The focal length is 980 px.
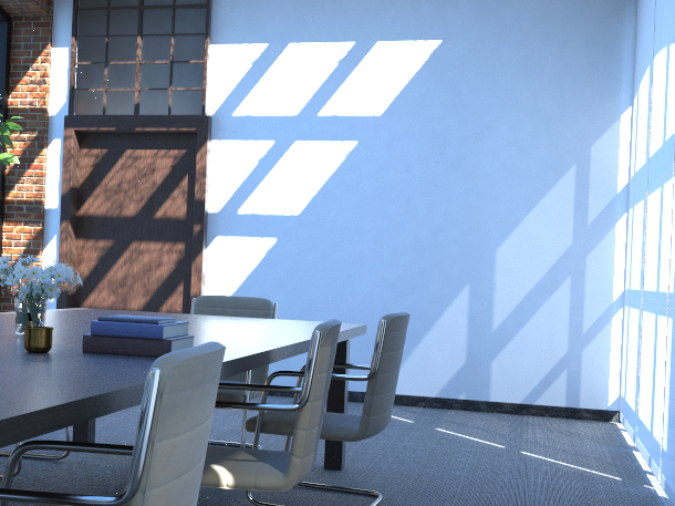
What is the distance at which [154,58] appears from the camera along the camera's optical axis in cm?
877

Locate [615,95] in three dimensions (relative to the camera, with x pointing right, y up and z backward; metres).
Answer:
(2.22, 1.25, -8.04)

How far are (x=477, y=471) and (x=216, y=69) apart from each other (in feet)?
15.1

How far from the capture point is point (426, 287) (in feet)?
27.2

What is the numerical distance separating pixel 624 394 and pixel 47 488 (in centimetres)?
463

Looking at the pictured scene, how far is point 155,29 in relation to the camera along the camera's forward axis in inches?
345

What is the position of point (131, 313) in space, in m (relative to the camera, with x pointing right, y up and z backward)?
(-1.18, -0.35, -5.54)

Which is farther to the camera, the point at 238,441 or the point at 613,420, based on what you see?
the point at 613,420

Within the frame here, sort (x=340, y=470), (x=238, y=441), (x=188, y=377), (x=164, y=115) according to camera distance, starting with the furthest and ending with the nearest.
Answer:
(x=164, y=115)
(x=238, y=441)
(x=340, y=470)
(x=188, y=377)

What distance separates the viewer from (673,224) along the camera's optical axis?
17.5ft

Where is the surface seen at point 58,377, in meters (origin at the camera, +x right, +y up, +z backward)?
(-0.68, -0.30, -2.36)

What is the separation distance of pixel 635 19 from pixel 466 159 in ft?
5.61

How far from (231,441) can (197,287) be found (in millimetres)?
2637

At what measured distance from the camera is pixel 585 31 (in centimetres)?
811

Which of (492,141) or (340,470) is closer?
(340,470)

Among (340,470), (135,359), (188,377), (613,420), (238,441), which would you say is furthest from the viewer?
(613,420)

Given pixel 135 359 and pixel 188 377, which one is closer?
pixel 188 377

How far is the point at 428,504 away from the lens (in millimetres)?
4746

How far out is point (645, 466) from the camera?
6081 mm

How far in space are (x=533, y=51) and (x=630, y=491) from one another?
4.07m

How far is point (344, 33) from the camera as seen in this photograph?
8.49 m

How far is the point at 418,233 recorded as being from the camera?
831 cm

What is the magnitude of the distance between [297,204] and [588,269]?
2.47m
